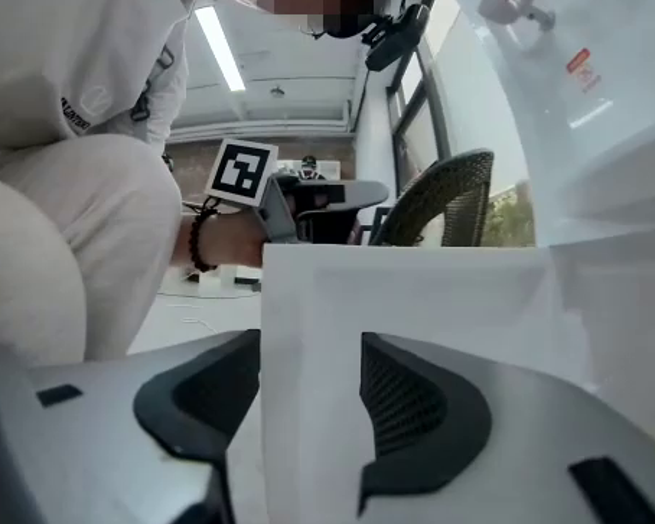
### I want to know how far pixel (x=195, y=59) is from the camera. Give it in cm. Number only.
163

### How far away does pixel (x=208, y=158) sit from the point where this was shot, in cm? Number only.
304

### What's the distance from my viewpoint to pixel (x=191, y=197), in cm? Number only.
305

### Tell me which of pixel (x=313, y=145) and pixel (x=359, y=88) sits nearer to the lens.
pixel (x=359, y=88)

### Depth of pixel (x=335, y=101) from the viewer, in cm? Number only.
273

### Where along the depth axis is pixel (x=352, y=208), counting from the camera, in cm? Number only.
23

